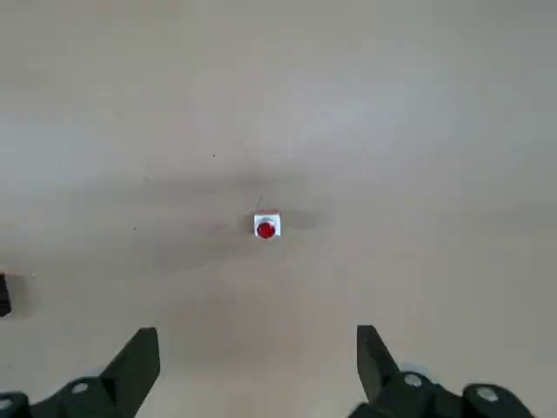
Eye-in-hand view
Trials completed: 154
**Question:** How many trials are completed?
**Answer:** 154 trials have been completed.

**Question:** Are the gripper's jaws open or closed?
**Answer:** Wide open

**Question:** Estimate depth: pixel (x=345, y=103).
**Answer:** 0.511 metres.

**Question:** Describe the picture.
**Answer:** Two black gripper fingers reach in from the bottom of the view, above a plain pale surface with a small white block topped by a round red button and a dark object at the left edge.

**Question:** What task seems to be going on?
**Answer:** The gripper seems to be approaching the small red button, perhaps to press it or pick it up.

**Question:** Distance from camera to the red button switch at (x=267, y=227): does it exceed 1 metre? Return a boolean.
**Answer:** False

